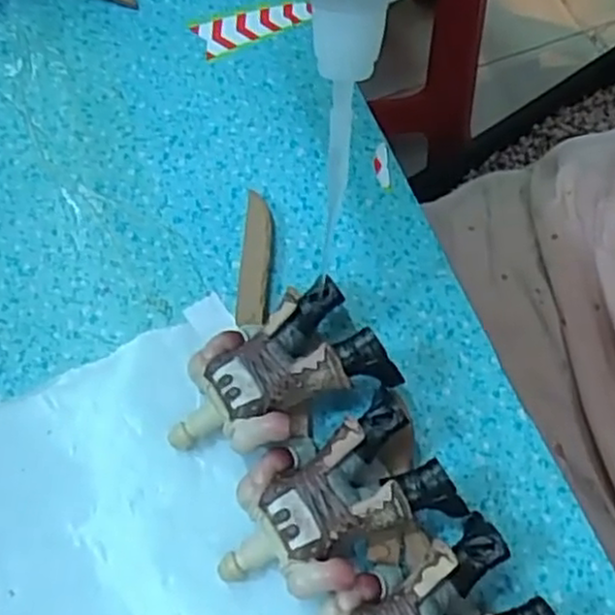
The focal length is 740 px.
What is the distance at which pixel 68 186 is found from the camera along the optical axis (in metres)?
0.23

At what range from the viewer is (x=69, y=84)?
0.824 ft

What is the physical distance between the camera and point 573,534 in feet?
0.64

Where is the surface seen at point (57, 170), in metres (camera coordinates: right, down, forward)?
(-0.080, -0.044, 0.238)

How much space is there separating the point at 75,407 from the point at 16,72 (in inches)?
4.89

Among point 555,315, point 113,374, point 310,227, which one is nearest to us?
point 113,374

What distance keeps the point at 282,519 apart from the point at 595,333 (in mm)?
224

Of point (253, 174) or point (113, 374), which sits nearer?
point (113, 374)

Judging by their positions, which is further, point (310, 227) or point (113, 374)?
point (310, 227)

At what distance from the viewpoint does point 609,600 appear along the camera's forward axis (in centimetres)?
19.0

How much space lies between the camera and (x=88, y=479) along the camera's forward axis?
20.0 cm

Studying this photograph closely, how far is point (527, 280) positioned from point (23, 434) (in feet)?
0.82

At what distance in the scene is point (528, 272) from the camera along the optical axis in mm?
368

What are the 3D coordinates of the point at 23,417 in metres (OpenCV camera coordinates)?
(-0.078, 0.030, 0.206)

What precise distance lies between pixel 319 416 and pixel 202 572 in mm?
51

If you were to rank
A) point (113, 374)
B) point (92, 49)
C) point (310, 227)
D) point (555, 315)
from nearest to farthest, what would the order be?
point (113, 374) < point (310, 227) < point (92, 49) < point (555, 315)

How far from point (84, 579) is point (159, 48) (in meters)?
0.17

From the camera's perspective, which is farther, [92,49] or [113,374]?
[92,49]

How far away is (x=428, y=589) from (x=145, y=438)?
0.08 metres

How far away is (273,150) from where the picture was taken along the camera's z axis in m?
0.24

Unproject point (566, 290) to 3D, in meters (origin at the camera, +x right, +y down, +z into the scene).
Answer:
(0.127, -0.008, 0.359)

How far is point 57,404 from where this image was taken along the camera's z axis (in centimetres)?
20.7

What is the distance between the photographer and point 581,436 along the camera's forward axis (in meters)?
0.36
